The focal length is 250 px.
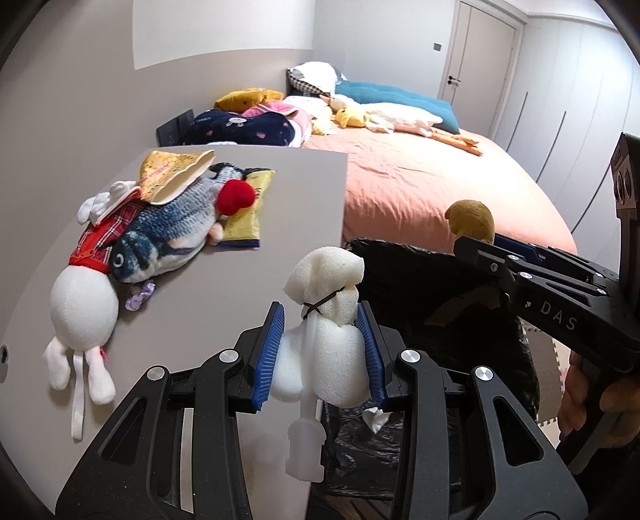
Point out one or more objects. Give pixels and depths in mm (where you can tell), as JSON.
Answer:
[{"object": "black bin bag", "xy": [424, 296], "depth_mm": 441}, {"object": "white plush doll", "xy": [84, 304]}, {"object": "small purple wrapper", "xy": [140, 296], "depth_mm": 191}, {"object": "yellow snack bag", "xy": [176, 172], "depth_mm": 219}, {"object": "plush fish", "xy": [176, 228], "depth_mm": 222}, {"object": "yellow wrapper", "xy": [248, 220], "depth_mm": 272}]

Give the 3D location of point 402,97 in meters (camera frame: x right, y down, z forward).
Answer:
(0.623, -1.218, 1.572)

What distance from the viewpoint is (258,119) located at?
57.5cm

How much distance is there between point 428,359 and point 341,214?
0.862ft

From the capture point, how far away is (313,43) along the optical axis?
6.578 ft

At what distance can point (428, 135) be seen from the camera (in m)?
1.403

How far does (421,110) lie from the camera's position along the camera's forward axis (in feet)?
4.663

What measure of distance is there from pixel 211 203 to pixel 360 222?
68.6cm

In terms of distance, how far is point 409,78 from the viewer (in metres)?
2.198

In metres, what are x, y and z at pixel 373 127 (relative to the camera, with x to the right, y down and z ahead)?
(0.317, -0.774, 1.356)

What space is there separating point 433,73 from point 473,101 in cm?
64.6

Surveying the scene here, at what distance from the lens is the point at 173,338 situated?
18.6 centimetres

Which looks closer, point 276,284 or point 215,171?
point 276,284

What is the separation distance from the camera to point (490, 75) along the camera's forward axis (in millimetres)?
1890

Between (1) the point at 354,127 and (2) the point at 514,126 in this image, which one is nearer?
(1) the point at 354,127

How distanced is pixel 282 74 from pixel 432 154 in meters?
1.113

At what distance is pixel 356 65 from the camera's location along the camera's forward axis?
2.168 m

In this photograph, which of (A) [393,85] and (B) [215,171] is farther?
(A) [393,85]
